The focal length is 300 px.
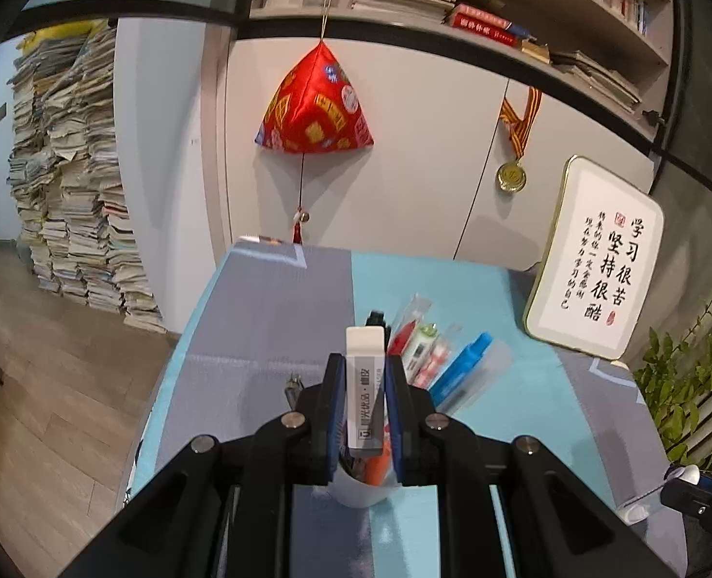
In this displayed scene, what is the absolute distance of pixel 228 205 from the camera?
59.2cm

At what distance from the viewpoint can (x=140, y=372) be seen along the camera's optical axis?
730mm

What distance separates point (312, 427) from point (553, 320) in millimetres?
351

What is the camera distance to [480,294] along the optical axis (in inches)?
14.96

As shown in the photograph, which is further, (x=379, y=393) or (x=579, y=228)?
(x=579, y=228)

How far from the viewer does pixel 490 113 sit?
1.469 feet

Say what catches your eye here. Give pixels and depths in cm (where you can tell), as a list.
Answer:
- medal (513, 176): 51.3 cm
- red pyramid ornament (314, 108): 34.1 cm
- grey sleeve (365, 389): 11.9 cm
- translucent pen cup (362, 489)

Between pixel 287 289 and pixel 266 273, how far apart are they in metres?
0.042

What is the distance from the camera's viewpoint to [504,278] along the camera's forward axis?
419 mm

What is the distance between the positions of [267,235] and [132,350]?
2.170ft

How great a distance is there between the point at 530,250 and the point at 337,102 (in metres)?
0.560

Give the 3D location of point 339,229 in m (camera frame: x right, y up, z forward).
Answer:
(-0.036, 0.127, 0.629)

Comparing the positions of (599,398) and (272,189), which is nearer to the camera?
(599,398)

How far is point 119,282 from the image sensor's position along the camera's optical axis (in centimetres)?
75.7

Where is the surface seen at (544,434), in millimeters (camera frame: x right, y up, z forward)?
(185, -145, 225)

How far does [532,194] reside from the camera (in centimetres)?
54.7

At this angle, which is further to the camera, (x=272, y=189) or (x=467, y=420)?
(x=272, y=189)

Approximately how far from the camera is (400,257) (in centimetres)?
42.3
